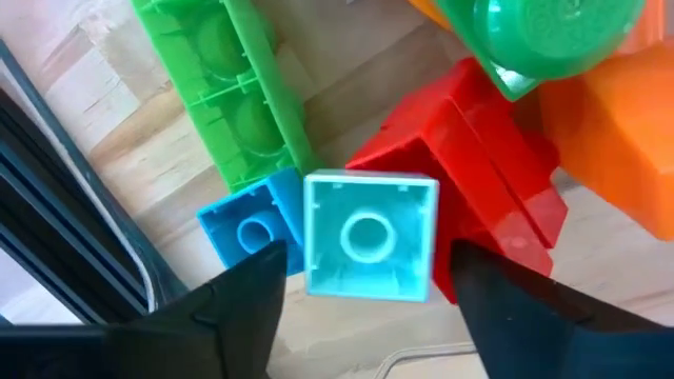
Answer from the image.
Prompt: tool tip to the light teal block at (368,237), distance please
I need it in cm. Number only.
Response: 2.2

